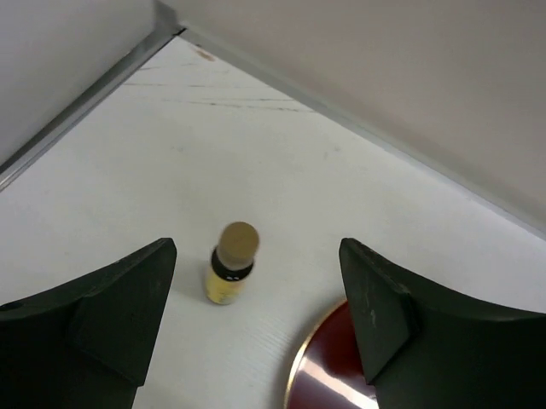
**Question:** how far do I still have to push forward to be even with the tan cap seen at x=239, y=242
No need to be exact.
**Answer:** 5 centimetres

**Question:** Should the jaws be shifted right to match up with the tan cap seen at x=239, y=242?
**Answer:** no

